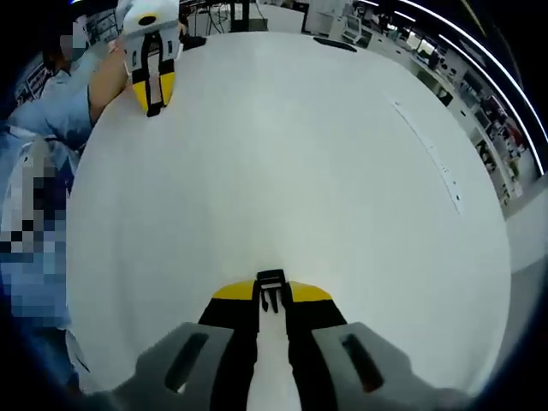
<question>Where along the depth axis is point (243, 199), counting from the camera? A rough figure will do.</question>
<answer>15 centimetres.</answer>
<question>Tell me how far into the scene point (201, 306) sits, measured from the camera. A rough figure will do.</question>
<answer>11 centimetres.</answer>
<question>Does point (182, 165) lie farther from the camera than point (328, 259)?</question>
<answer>Yes.</answer>
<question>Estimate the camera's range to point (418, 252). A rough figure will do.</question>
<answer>15 centimetres.</answer>
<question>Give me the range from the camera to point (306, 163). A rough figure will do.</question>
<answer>17 centimetres.</answer>
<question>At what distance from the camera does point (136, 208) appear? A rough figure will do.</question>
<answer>14 centimetres.</answer>
